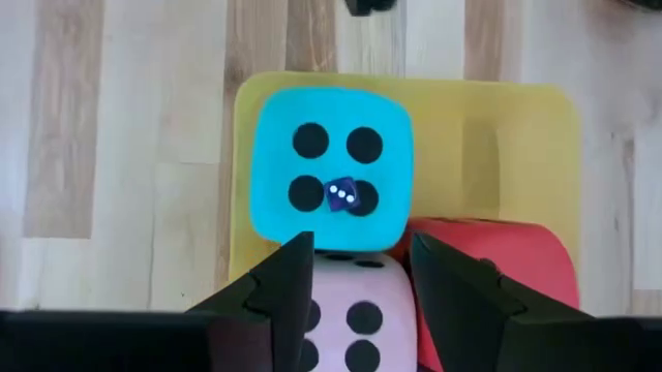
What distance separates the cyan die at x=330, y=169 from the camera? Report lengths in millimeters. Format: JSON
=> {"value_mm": 159}
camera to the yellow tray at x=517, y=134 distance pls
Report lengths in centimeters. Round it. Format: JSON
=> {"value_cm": 25}
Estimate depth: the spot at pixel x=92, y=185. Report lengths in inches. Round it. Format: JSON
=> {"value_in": 9}
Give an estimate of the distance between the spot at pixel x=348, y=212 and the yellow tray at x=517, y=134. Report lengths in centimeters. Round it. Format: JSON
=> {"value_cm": 16}
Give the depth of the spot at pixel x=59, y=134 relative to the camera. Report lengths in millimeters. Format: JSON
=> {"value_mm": 234}
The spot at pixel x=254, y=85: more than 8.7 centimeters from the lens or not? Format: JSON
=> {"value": true}
